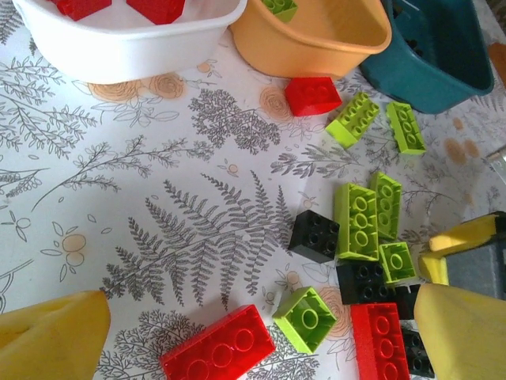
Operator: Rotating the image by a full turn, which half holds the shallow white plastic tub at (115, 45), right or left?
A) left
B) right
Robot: A
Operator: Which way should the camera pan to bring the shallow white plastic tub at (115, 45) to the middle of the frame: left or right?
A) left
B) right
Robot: A
